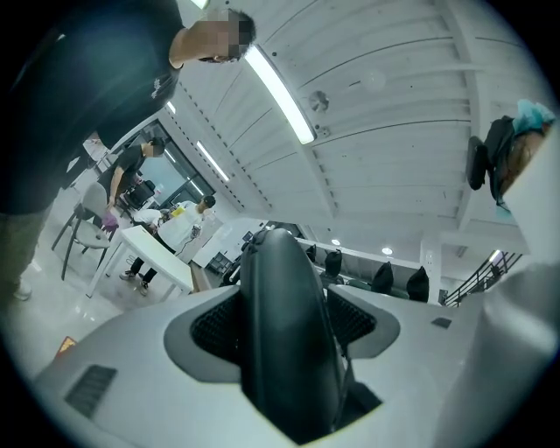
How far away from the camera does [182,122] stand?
2747mm

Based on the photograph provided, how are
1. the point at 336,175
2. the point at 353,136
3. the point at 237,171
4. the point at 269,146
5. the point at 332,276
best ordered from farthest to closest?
1. the point at 237,171
2. the point at 269,146
3. the point at 336,175
4. the point at 353,136
5. the point at 332,276

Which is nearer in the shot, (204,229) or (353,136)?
(353,136)

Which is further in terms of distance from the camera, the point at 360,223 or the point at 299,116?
the point at 360,223

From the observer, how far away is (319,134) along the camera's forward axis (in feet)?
4.801

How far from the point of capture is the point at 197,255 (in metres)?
3.822

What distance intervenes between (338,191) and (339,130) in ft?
3.088

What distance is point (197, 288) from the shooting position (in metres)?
2.461

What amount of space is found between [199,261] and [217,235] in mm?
1069

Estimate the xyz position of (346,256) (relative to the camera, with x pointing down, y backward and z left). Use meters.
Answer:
(0.345, -1.222, -0.619)

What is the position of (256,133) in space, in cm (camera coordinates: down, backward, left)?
(-152.8, -199.3, 46.5)

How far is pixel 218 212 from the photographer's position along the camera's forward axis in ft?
14.499

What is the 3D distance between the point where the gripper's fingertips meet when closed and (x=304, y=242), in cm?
143.8

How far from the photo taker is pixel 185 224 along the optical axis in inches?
60.86

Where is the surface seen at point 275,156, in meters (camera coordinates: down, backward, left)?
(-1.182, -2.206, 0.155)

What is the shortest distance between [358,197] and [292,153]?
1.242 metres

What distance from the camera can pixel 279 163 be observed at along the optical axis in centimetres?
228.2

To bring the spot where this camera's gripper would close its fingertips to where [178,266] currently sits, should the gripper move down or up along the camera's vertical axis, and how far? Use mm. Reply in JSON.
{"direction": "down", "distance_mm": 440}

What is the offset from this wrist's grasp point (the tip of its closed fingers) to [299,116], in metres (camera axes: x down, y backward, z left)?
(-1.094, -0.982, -0.147)

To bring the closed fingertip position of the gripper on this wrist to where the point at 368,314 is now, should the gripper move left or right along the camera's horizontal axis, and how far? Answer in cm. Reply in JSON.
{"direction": "right", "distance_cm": 4.4}

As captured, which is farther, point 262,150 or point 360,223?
point 262,150

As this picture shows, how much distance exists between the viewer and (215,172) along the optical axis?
4171 mm

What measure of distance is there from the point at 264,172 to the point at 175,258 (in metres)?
2.262

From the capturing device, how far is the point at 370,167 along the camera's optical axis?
56.04 inches

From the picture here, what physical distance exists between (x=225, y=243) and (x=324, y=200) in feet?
13.022

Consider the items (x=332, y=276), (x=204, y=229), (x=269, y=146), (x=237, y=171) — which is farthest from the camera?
(x=204, y=229)

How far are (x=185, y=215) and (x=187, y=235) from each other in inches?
10.92
